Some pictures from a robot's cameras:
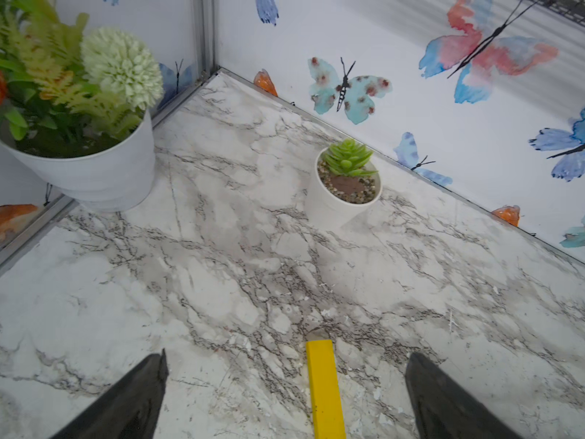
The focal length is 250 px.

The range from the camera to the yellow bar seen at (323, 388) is 266 mm.
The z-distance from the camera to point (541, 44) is 334 mm.
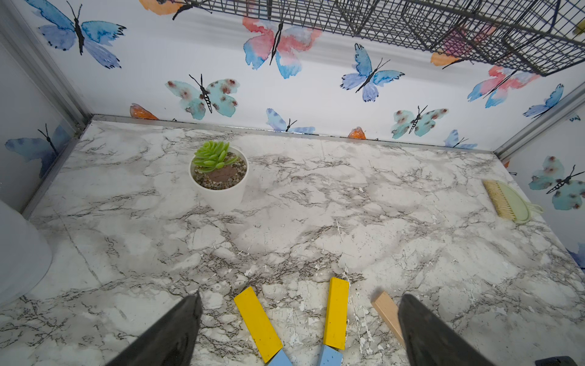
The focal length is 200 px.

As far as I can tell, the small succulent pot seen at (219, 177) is 325 mm from the camera.
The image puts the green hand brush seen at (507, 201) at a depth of 529 mm.
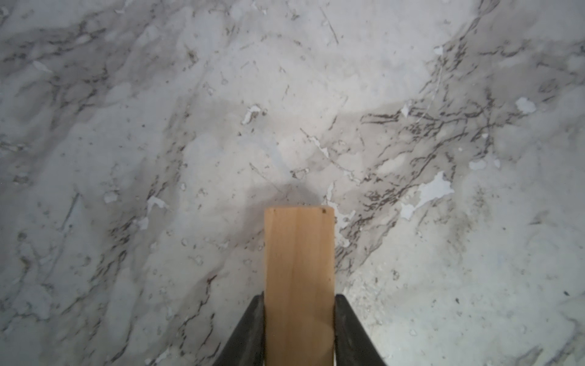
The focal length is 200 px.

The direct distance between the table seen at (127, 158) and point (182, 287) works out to 63 mm.
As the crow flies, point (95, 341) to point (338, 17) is 190 mm.
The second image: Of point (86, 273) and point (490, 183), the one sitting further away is point (490, 183).
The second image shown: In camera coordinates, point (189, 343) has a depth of 85 mm.
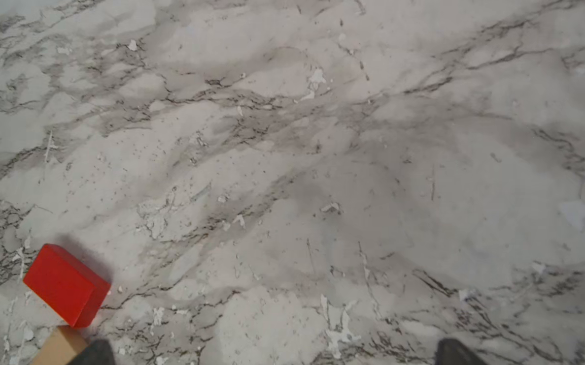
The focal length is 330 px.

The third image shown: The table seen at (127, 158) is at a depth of 97 mm.
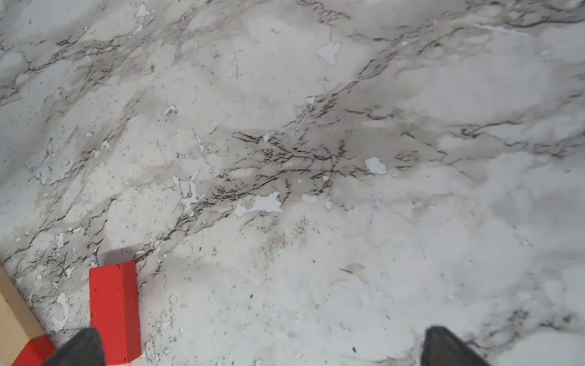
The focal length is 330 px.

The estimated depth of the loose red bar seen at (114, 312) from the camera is 216 mm.
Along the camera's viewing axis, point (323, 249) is 215 mm out.
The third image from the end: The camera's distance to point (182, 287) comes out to 98 mm.
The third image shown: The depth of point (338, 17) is 109 mm.
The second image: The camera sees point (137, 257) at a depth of 317 mm.
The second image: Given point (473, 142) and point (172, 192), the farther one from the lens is point (473, 142).
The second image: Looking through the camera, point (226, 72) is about 428 mm away.
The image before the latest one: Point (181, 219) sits 233 mm from the camera.
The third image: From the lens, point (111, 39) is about 98 mm away.
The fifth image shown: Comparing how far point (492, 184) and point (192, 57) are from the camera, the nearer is point (492, 184).
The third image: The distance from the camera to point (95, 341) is 93 mm.
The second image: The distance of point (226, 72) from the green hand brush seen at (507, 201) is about 748 mm.
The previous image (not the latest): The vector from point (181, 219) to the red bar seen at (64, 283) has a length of 90 mm.
